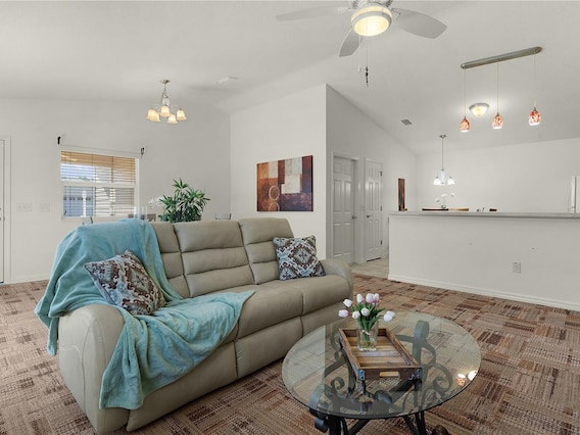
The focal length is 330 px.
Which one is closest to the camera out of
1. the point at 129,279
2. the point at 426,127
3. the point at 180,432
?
the point at 180,432

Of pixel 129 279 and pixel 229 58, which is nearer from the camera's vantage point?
pixel 129 279

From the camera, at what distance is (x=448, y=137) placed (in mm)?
7132

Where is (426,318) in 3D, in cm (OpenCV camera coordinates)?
(89, 66, 215)

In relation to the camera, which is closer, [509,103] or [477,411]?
[477,411]

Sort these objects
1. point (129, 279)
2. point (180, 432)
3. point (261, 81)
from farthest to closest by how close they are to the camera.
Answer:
point (261, 81) → point (129, 279) → point (180, 432)

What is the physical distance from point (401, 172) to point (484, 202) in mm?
1991

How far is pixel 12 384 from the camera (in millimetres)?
2153

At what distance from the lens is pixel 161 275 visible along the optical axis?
2.38 meters

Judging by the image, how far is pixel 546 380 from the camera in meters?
2.06

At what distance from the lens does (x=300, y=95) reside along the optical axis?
5775 millimetres

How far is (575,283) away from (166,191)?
20.1 ft

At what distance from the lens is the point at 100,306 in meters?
1.73

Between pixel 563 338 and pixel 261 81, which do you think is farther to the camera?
pixel 261 81

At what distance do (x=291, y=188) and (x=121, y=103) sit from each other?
3153mm

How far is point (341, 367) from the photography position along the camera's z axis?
4.91 feet

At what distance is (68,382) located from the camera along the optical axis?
1928 millimetres

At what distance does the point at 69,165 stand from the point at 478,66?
6185mm

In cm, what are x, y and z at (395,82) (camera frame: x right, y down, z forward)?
(165, -211, 514)

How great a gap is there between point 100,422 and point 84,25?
10.7 ft

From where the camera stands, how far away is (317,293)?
104 inches

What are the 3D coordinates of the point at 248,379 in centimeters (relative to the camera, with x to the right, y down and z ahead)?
(-27, 105, 217)

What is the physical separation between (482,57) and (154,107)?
4598 mm
